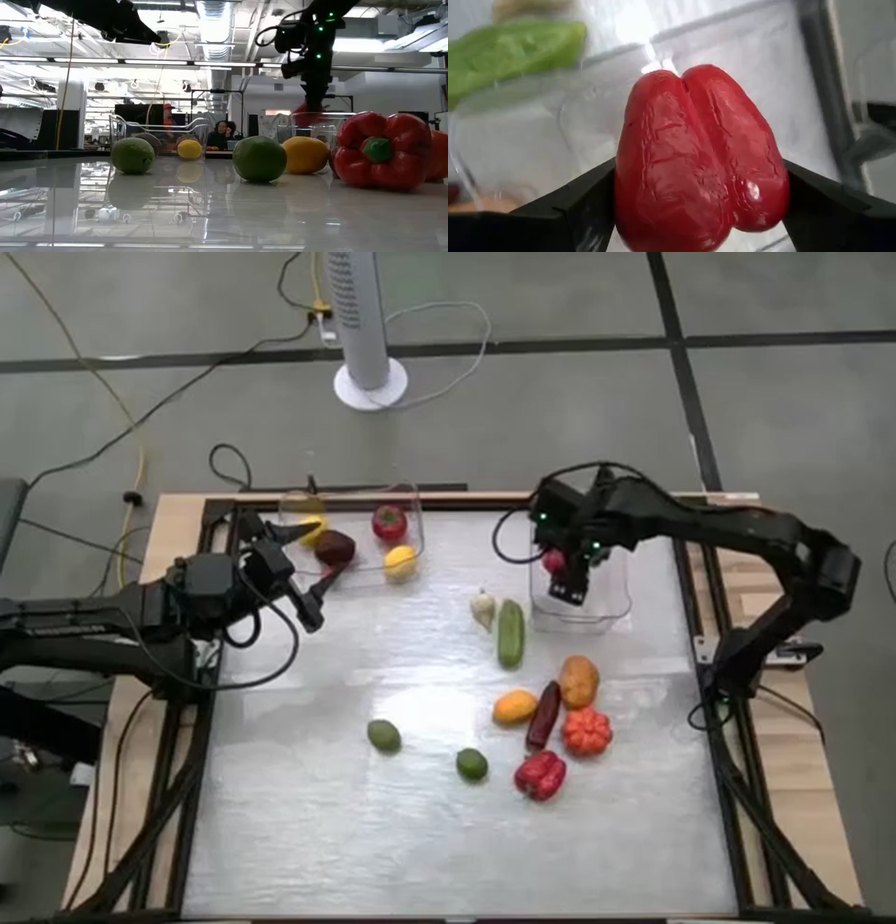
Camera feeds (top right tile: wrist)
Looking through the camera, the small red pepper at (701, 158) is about 3.0 inches away.
